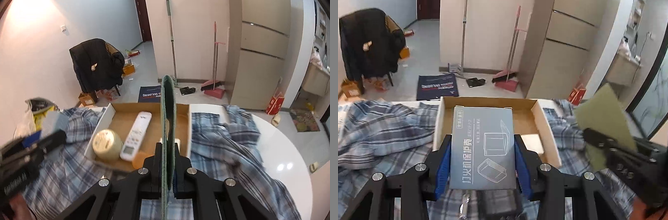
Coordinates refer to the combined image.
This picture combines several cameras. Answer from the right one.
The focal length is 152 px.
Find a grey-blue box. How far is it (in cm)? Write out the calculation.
Location: (483, 144)
Edge pixels: (451, 147), (514, 150)
Size in pixels = √((514 - 451)² + (150 - 147)²) = 63 px
Actual size ≈ 4.4 cm
Depth = focal length · actual size / size in pixels = 152 · 4.4 / 63 = 10.6 cm
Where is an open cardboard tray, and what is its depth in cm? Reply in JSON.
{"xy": [542, 114], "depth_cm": 34.2}
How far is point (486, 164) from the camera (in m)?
0.096
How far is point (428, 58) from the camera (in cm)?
201.3
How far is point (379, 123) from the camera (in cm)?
27.9
